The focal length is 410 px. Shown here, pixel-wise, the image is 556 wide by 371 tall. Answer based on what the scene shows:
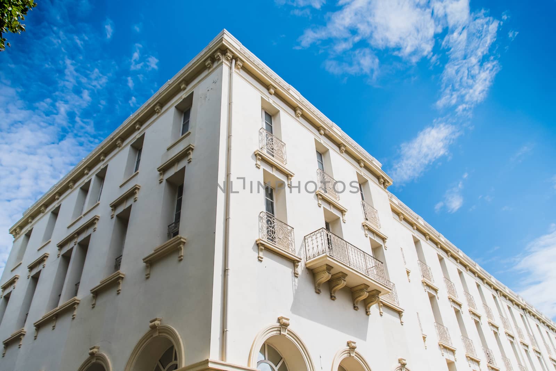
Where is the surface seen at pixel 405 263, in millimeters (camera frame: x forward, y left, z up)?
(21047, -6520, -3967)

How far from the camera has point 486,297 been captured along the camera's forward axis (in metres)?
28.4

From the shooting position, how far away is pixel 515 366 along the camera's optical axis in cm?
2555

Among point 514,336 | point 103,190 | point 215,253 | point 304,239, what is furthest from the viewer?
point 514,336

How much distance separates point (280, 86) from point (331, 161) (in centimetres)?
363

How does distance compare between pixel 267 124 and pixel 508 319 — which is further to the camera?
pixel 508 319

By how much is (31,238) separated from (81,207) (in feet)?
15.7

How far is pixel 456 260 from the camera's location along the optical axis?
2731 cm

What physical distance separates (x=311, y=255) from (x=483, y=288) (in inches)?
858

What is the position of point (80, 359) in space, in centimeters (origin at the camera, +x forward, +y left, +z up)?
(1209, 580, -510)

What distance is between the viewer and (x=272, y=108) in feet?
50.1

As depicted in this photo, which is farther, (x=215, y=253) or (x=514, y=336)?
(x=514, y=336)

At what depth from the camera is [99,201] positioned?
16109mm

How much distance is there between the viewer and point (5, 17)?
27.7 feet

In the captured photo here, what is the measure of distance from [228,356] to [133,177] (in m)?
8.41

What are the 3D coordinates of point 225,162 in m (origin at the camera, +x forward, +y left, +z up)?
(11.63, 1.50, 0.64)

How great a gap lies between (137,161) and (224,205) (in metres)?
7.08

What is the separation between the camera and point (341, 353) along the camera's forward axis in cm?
1184

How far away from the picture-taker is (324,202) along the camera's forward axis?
1487 centimetres

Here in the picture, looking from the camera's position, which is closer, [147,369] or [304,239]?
[147,369]

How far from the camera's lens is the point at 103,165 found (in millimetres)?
17688

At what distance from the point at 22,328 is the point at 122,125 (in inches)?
348

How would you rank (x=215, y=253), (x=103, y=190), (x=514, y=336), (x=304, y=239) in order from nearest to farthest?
(x=215, y=253)
(x=304, y=239)
(x=103, y=190)
(x=514, y=336)
